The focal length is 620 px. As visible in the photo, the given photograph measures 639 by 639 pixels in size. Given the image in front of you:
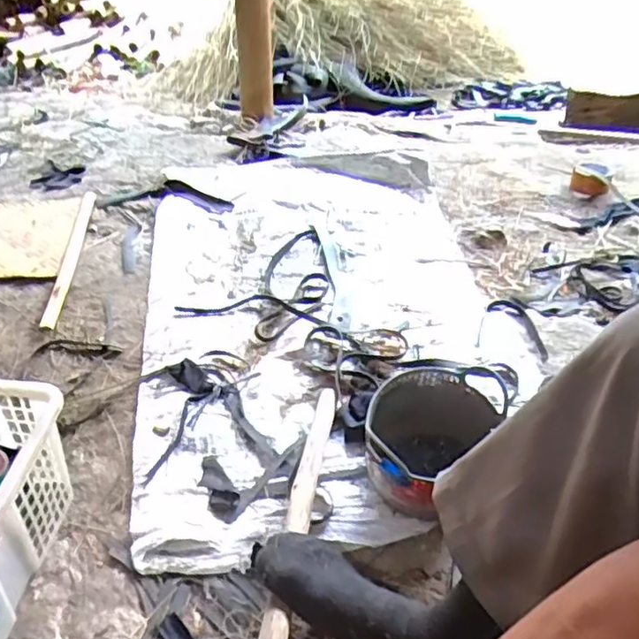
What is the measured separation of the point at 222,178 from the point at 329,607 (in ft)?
2.779

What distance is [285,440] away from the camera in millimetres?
782

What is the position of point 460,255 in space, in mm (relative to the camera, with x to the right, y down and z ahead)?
(251, -113, 1106)

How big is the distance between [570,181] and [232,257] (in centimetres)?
78.7

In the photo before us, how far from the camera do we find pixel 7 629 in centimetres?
60.7

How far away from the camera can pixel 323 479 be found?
0.738 meters

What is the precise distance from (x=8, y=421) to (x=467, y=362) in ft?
1.919

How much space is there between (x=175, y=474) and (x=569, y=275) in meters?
0.775

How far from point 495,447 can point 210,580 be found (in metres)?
0.367

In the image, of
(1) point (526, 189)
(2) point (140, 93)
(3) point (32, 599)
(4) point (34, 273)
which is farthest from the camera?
(2) point (140, 93)

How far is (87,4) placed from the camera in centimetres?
184.2

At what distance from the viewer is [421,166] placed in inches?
48.98

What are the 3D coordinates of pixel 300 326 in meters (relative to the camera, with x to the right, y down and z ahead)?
(-0.028, 0.011, 0.923)

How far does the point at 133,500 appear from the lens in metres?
0.718

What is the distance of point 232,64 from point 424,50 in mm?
531

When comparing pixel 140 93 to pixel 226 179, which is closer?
pixel 226 179

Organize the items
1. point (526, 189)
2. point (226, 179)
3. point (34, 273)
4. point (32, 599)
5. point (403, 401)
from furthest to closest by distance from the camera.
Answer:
point (526, 189), point (226, 179), point (34, 273), point (403, 401), point (32, 599)

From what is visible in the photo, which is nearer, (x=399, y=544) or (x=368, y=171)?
(x=399, y=544)

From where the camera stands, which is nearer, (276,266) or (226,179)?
(276,266)

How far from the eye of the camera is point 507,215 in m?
1.257

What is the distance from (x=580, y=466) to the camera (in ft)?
1.306

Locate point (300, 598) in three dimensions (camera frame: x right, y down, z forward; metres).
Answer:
(-0.017, 0.245, 0.540)

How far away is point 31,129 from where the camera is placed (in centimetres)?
130.1
